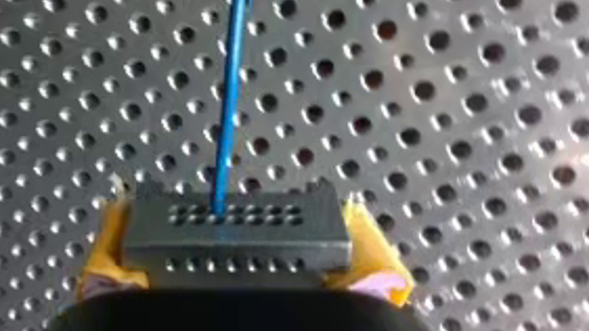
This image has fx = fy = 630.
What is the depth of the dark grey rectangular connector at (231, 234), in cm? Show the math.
Physical size ≈ 3.9 cm
Opposite edges: (126, 234), (346, 234)
Size in pixels = 346 - 126 = 220 px
Distance = focal length * physical size / size in pixels = 630 * 3.9 / 220 = 11.2 cm
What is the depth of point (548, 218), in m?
0.26
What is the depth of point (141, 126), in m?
0.29
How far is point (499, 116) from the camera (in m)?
0.25
